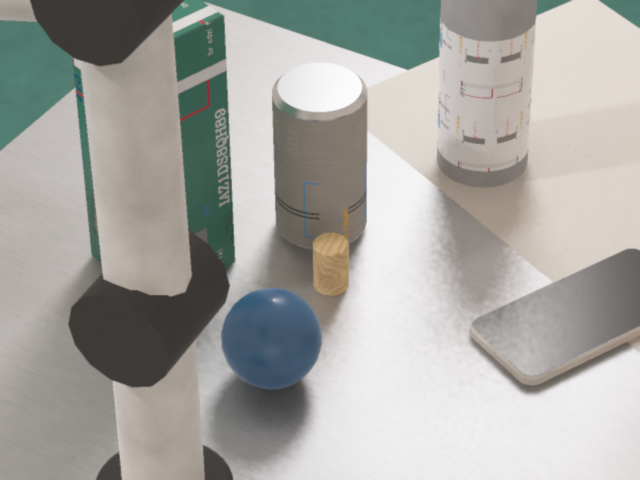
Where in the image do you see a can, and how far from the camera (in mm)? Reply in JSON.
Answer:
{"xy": [320, 153], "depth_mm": 1558}

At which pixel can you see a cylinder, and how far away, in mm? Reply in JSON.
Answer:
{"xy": [331, 264], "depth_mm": 1560}

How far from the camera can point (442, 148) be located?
167.3cm

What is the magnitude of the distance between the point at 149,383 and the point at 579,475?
12.30 inches

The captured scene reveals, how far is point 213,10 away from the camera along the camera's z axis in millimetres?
1479

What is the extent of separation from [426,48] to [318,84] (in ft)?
6.011

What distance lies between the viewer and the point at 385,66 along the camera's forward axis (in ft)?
5.883

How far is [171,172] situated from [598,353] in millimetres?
419

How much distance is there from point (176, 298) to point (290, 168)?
1.050 ft

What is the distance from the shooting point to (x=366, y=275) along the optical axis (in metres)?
1.596

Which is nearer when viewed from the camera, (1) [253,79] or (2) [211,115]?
(2) [211,115]

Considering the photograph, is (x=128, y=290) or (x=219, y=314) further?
(x=219, y=314)

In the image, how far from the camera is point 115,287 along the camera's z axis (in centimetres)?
126.3

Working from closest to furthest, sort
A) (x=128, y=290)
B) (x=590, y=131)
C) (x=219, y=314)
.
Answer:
(x=128, y=290) < (x=219, y=314) < (x=590, y=131)

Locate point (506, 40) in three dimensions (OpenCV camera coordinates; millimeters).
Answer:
(131, -140, 1590)

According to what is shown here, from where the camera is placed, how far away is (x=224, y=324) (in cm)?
148.7

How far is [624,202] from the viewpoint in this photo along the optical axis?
5.432 ft

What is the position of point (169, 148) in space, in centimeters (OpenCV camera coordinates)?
(-8.0, -4.9, 121.1)

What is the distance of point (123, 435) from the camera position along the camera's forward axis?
134.6 centimetres
